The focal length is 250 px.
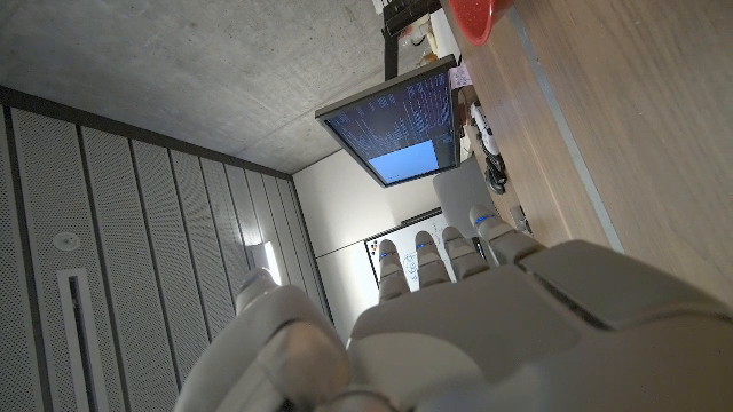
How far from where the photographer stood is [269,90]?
1.518m

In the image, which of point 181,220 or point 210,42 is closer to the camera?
point 210,42

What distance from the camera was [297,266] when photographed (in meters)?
2.288

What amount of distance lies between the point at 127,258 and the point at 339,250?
5.094ft

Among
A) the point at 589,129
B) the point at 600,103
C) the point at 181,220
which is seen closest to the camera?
the point at 600,103

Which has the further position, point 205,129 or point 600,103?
point 205,129

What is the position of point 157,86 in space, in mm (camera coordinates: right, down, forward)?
(-1036, -600, 1251)

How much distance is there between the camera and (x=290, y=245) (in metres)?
2.311

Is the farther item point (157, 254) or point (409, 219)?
point (409, 219)

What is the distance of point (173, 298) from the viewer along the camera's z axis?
51.78 inches

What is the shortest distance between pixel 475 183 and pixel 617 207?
4.563 ft

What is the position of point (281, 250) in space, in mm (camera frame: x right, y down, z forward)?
(-742, 247, 2177)

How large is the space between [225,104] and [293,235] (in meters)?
1.193

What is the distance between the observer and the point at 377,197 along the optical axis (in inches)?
94.59

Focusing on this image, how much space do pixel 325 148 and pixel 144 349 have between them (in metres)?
1.829

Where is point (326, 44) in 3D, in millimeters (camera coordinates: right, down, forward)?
(-214, -845, 1335)

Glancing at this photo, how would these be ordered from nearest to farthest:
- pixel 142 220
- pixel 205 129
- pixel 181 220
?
pixel 142 220 → pixel 181 220 → pixel 205 129

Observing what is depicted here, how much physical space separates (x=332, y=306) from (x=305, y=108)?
1645 millimetres

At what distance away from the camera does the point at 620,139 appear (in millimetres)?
196

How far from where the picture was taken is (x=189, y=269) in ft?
4.726

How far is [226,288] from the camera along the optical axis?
5.248 feet

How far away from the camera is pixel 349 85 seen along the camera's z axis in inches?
66.76

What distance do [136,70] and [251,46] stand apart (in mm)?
508
